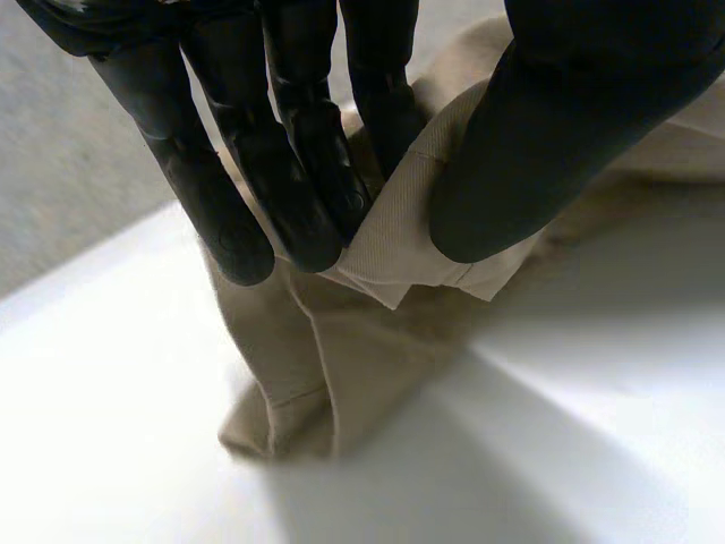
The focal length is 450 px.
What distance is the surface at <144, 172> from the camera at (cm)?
57.9 centimeters
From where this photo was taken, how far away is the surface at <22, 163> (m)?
0.520 meters
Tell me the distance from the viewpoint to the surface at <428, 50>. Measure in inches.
27.9 inches
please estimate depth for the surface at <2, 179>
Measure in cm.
51.6 centimeters
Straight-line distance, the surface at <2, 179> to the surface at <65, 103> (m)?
0.115 meters
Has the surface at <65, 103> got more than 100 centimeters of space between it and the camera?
no
